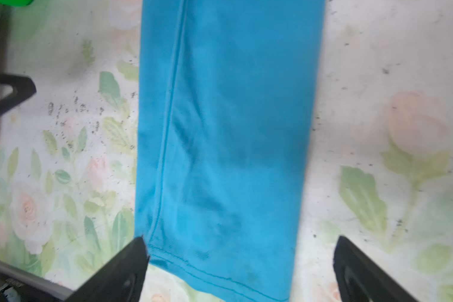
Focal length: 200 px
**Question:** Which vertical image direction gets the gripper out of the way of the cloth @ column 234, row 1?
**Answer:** down

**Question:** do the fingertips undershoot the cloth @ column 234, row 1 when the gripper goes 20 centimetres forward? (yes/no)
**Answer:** no

